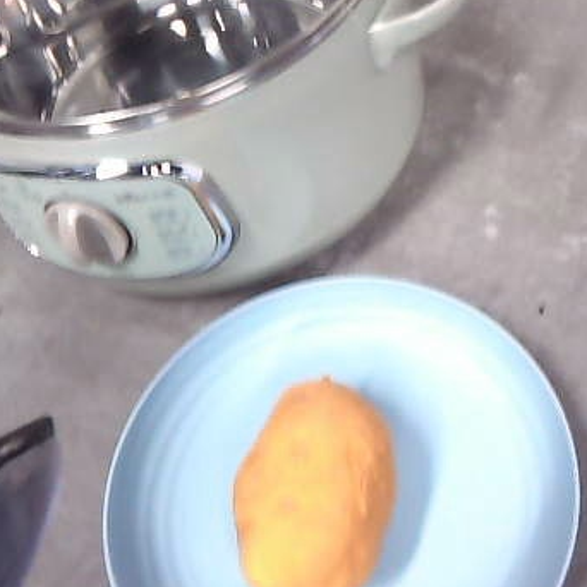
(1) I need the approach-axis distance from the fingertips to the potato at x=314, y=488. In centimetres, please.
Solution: 13.1 cm
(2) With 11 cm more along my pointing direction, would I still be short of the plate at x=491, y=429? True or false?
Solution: true
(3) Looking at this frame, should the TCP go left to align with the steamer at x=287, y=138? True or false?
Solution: true
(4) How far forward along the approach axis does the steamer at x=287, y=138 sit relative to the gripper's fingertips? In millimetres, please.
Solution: 229 mm
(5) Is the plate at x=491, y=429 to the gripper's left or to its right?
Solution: right
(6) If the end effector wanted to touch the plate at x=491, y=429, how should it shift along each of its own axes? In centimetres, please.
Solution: right: 7.1 cm; down: 11.1 cm; forward: 18.4 cm
